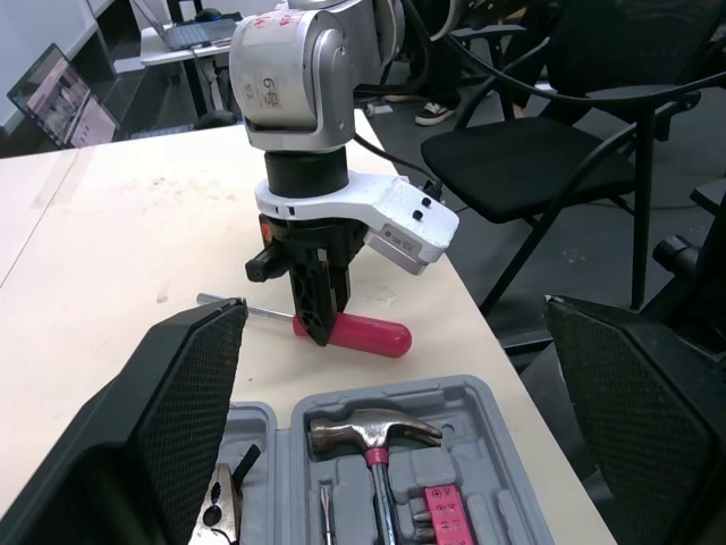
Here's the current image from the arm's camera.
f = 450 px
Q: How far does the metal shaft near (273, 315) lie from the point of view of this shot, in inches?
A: Somewhere near 13.5 inches.
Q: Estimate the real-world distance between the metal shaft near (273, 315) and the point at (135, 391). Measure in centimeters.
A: It comes to 28.3 centimeters.
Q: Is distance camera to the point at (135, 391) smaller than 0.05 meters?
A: Nope.
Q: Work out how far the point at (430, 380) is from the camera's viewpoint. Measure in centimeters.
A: It's about 27.0 centimeters away.
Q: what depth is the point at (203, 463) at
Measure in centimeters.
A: About 7.6 centimeters.
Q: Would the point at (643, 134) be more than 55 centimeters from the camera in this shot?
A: Yep.
